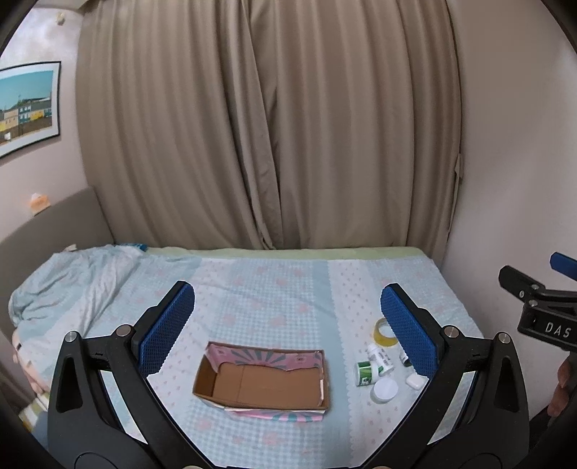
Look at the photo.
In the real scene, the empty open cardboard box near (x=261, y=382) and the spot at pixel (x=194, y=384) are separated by seven inches, point to point.
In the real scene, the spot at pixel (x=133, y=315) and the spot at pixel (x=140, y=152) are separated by thirty-one inches, point to point.
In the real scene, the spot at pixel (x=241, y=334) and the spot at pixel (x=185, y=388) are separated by ten inches, point to point.
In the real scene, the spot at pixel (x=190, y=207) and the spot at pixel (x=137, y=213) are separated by fifteen inches, point to point.
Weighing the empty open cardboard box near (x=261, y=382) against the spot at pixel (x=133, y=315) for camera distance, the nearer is the empty open cardboard box near (x=261, y=382).
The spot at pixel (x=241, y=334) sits twenty-four inches from the camera.
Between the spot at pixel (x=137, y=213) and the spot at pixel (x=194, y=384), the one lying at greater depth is the spot at pixel (x=137, y=213).
